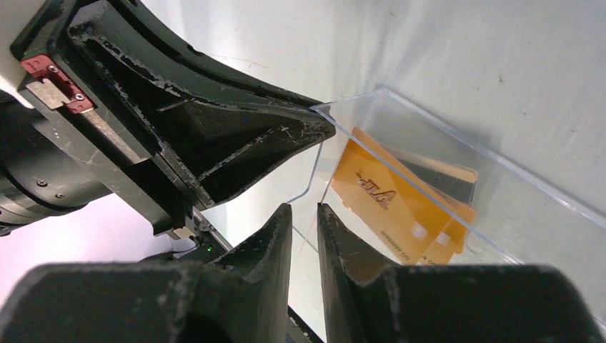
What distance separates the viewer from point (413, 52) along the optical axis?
6.95 inches

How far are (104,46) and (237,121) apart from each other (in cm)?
6.2

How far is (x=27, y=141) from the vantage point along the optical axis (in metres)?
0.118

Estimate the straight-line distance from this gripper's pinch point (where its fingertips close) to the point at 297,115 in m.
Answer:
0.047

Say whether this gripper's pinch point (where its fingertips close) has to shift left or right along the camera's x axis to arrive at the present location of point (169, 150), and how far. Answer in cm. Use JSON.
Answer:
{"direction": "left", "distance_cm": 5.6}

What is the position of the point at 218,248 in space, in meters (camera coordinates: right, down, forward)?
(-0.153, 0.133, 0.540)

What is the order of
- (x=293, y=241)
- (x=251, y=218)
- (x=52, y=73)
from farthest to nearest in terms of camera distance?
(x=251, y=218) > (x=293, y=241) > (x=52, y=73)

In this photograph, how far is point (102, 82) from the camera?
0.330 feet

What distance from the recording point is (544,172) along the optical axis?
0.484 ft

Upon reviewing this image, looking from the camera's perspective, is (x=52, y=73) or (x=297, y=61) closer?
(x=52, y=73)

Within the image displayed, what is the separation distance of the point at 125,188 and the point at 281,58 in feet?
0.601

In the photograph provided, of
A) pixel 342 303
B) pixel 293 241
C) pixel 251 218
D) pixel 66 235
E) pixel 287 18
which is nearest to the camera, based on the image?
pixel 342 303

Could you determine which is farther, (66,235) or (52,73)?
(66,235)

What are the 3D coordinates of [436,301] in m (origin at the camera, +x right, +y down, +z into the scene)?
(0.014, 0.013, 0.032)

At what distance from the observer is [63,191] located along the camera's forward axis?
13.2 cm

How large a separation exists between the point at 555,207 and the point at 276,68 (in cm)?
22.2

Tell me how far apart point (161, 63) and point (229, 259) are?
80mm

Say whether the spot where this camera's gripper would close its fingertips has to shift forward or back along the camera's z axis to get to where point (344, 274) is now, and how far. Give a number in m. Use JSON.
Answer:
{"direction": "back", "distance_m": 0.087}

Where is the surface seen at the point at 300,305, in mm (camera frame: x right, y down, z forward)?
(-6, 170, 394)

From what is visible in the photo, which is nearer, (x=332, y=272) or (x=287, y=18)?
(x=332, y=272)

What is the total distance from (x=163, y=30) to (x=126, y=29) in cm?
3.2

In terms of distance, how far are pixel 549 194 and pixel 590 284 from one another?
0.157 ft

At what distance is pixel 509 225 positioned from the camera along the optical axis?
16.9 cm

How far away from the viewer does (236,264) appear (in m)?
0.075

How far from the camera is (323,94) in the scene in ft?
0.790

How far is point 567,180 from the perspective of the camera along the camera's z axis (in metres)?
0.142

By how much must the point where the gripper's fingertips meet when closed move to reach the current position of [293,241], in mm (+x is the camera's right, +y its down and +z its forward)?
(-13, 61, 202)
